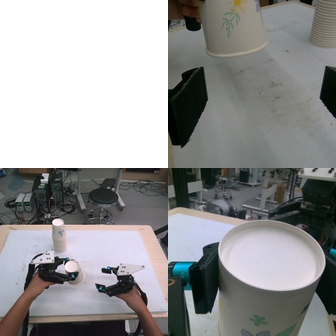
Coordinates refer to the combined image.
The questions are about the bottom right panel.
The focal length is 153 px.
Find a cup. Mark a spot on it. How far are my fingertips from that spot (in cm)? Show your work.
Where the fingertips would meet: at (263, 261), depth ≈ 11.4 cm
Cup: at (269, 283), depth ≈ 7.5 cm
Ahead = object depth - fingertip depth = 7.5 - 11.4 = -3.9 cm
Right of the fingertips ≈ 0.0 cm
Down from the fingertips ≈ 0.8 cm
Total distance = √(ahead² + right² + down²) = √((-3.9)² + 0.0² + 0.8²) = 4.0 cm
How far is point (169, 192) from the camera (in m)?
1.971
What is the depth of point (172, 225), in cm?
48.0
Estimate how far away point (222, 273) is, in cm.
8.1
